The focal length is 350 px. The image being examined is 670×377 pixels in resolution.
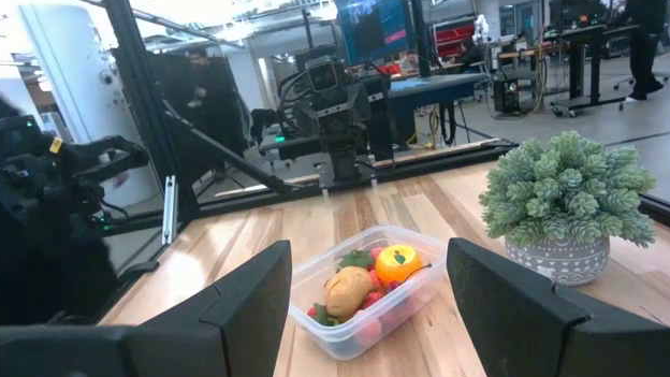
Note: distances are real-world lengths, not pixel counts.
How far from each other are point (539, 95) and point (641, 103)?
114.6cm

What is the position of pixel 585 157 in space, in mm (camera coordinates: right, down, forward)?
(231, -29, 316)

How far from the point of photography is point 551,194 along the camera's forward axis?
303 mm

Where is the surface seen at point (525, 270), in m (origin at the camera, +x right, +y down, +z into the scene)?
(0.045, 0.019, 0.081)

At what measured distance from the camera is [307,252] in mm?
530

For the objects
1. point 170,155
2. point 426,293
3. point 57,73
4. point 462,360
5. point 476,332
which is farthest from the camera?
point 57,73

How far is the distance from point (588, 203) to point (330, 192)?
52.3cm

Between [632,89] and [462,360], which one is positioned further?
[632,89]

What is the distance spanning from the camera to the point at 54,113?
4.07 metres

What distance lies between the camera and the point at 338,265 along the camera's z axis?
16.00 inches

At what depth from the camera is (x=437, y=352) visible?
30.5 centimetres

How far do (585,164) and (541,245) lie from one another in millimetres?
83

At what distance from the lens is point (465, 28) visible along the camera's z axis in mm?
4982

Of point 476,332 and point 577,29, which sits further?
point 577,29

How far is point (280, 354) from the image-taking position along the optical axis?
0.34 meters

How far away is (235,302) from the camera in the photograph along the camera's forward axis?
6.6cm

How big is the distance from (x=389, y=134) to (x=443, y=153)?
376 mm

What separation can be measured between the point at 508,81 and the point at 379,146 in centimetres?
474.4

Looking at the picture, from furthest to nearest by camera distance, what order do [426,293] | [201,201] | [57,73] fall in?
[57,73], [201,201], [426,293]

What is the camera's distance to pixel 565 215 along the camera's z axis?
11.83 inches

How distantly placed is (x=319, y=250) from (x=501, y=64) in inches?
217.66

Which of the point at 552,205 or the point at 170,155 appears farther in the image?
the point at 170,155

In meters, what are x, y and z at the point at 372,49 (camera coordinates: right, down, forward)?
(0.129, -0.482, 1.218)
